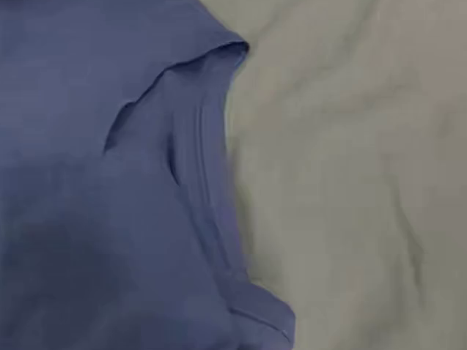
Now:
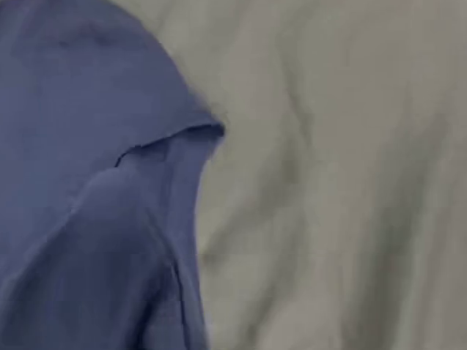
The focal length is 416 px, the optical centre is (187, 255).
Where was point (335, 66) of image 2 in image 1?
[438, 159]
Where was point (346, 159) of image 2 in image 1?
[455, 287]
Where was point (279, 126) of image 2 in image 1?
[382, 233]
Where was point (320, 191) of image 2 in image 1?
[427, 328]
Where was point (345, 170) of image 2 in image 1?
[454, 302]
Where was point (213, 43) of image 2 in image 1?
[297, 101]
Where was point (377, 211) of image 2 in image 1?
out of view
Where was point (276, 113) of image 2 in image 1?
[377, 213]
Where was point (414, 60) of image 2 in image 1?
out of view
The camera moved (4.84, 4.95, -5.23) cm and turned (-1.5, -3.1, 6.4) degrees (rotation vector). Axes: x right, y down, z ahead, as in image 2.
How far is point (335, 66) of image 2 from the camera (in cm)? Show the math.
Match in image 1: (438, 159)
Lens distortion: too large to triangulate
Depth by eye ≈ 25.0 cm
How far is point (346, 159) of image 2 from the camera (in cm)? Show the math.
Match in image 1: (455, 287)
Lens distortion: too large to triangulate
Depth by eye ≈ 21.6 cm
